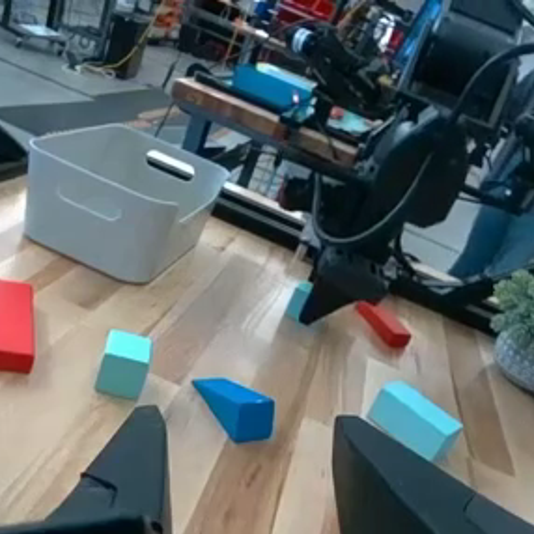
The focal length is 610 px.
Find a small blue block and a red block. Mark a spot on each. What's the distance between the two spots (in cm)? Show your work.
Small blue block: at (241, 407), depth ≈ 39.0 cm
Red block: at (8, 348), depth ≈ 36.9 cm
Difference in the image plane ≈ 14.8 cm
Depth difference = 39.0 − 36.9 = 2.1 cm
Distance = √(difference in the image plane² + depth difference²) = √(14.8² + 2.1²) = 14.9 cm
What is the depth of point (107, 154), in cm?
65.0
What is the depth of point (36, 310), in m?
0.443
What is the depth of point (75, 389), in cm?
38.3
